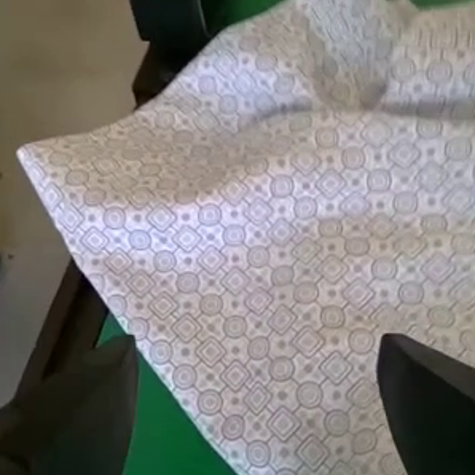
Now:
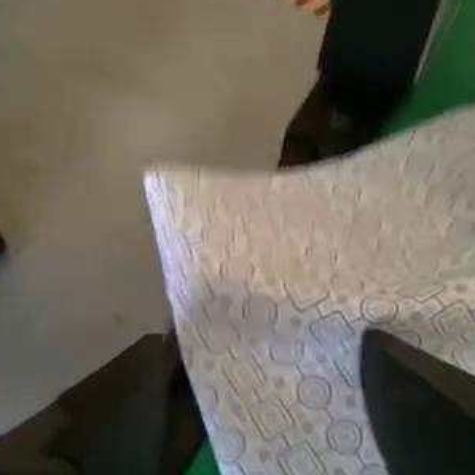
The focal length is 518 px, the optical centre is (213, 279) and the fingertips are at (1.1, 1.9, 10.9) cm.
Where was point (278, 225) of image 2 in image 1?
[118, 158]
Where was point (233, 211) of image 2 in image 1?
[85, 157]
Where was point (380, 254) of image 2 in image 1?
[191, 158]
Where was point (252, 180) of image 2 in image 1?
[96, 132]
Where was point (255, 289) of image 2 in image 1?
[108, 204]
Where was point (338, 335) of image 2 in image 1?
[166, 220]
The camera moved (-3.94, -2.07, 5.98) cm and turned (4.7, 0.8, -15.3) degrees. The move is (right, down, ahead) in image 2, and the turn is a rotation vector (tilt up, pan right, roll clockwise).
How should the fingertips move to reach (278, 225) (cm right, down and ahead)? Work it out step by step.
Same point in image 1: (118, 158)
Lens distortion: small
Corrected for the turn = (118, 158) rotated by (-4.7, -0.8, 15.3) degrees = (142, 180)
Parallax in x = 142 − 278 = -136 px
Pixels from centre = 142 − 213 = -71 px
Depth = (focal length × move right − pixels from centre × move ahead) / parallax = (518 × (-3.94) − (-71) × 5.98) / (-136) = (-2040.92 − (-424.58)) / (-136) = -1616.34 / (-136) = 11.9 cm
Right of the camera = (x − centre x) × depth / focal length = (278 − 213) × 11.9 / 518 = 1.5 cm
Down from the camera = (y − centre y) × depth / focal length = (225 − 279) × 11.9 / 518 = -1.2 cm
From the fingertips = (right, down, depth) − fingertips = (1.5, -1.2, 11.9) − (1.1, 1.9, 10.9) = (0.4, -3.1, 1.0) cm
Between the fingers? no
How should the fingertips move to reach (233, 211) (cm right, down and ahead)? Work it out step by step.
Same point in image 1: (85, 157)
Lens distortion: small
Corrected for the turn = (85, 157) rotated by (-4.7, -0.8, 15.3) degrees = (110, 171)
Parallax in x = 110 − 233 = -123 px
Pixels from centre = 110 − 213 = -103 px
Depth = (focal length × move right − pixels from centre × move ahead) / parallax = (518 × (-3.94) − (-103) × 5.98) / (-123) = (-2040.92 − (-615.94)) / (-123) = -1424.98 / (-123) = 11.6 cm
Right of the camera = (x − centre x) × depth / focal length = (233 − 213) × 11.6 / 518 = 0.4 cm
Down from the camera = (y − centre y) × depth / focal length = (211 − 279) × 11.6 / 518 = -1.5 cm
From the fingertips = (right, down, depth) − fingertips = (0.4, -1.5, 11.6) − (1.1, 1.9, 10.9) = (-0.7, -3.4, 0.7) cm
Between the fingers? no
